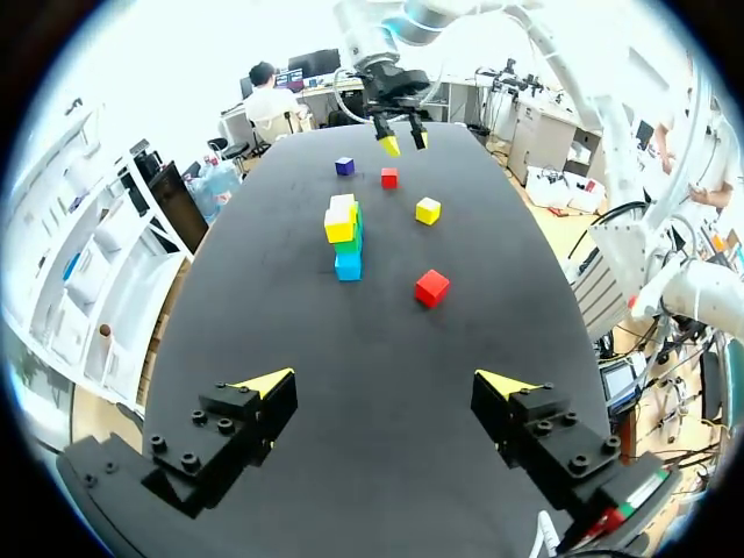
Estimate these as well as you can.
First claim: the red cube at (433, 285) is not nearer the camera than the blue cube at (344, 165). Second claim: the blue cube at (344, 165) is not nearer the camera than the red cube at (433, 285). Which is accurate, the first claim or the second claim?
the second claim
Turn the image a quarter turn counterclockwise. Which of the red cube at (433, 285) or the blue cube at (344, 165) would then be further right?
the red cube
